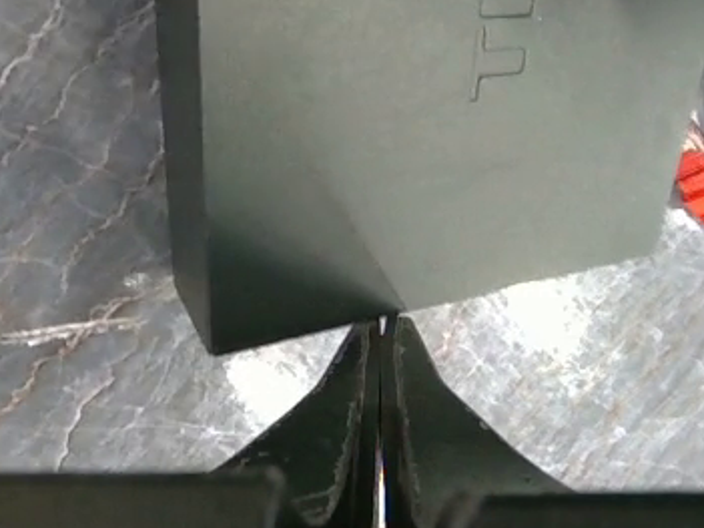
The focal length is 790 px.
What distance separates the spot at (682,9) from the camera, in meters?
About 0.138 m.
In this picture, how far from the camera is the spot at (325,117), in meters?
The depth is 0.117 m.
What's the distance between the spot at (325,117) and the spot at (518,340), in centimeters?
That's roughly 10.9 cm.
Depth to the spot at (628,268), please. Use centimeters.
Maybe 21.2 cm.
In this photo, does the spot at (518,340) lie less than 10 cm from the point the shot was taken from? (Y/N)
N
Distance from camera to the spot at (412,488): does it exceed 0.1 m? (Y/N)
N
